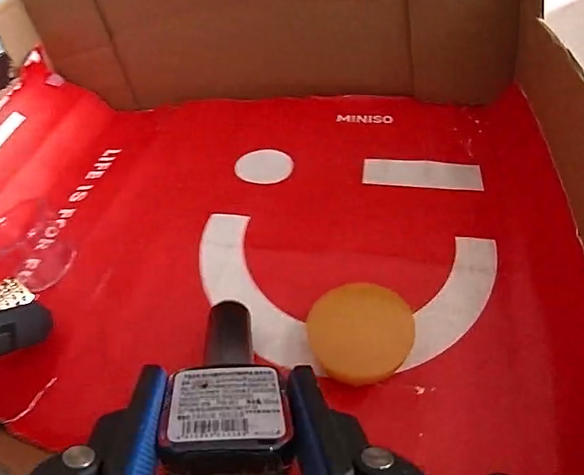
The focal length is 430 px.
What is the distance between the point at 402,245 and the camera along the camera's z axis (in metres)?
0.19

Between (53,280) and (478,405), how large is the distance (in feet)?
0.67

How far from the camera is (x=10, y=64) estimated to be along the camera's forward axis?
0.849 ft

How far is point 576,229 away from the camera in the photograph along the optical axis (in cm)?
14.7

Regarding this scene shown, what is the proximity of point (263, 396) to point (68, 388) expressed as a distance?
10.0 centimetres

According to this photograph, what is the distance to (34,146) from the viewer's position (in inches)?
10.43

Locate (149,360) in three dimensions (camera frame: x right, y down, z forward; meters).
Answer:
(-0.057, 0.050, 0.160)

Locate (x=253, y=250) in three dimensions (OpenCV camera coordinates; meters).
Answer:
(-0.018, 0.006, 0.194)

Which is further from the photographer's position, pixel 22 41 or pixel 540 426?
pixel 22 41

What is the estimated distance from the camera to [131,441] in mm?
77

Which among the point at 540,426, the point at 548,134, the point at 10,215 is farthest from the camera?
the point at 10,215

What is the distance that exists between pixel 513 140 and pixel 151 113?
256 mm

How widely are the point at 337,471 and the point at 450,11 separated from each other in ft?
0.80

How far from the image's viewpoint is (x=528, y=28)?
0.635 feet

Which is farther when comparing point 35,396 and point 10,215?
point 10,215

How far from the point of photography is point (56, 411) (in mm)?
143

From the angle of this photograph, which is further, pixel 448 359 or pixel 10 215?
pixel 10 215

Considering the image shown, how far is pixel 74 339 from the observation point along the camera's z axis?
0.17 meters

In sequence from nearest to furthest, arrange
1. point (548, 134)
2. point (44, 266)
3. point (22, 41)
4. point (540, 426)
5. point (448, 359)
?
point (540, 426), point (448, 359), point (548, 134), point (44, 266), point (22, 41)

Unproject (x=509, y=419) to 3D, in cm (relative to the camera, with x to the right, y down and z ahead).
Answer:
(7.9, 6.0, 12.5)

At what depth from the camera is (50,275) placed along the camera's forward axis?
0.654 ft

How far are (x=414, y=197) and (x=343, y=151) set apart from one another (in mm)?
54

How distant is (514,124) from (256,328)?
0.19 m
